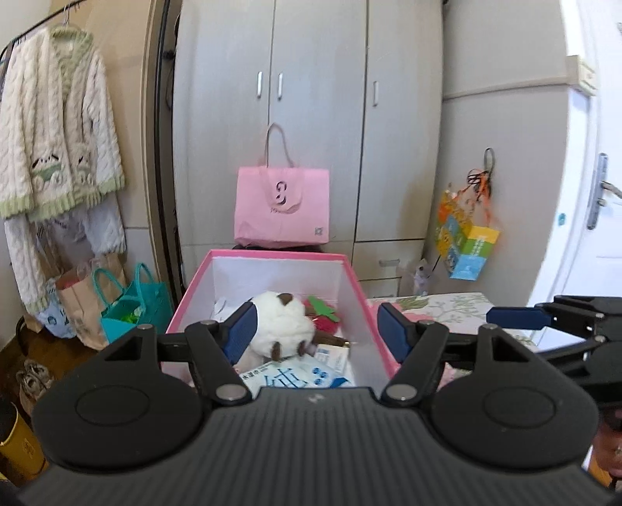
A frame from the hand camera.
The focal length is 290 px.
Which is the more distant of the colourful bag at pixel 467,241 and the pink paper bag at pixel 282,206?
pink paper bag
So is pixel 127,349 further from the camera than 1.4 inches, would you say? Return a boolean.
True
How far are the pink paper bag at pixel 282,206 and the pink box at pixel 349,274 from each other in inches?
23.6
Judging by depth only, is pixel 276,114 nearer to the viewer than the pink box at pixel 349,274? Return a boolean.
False
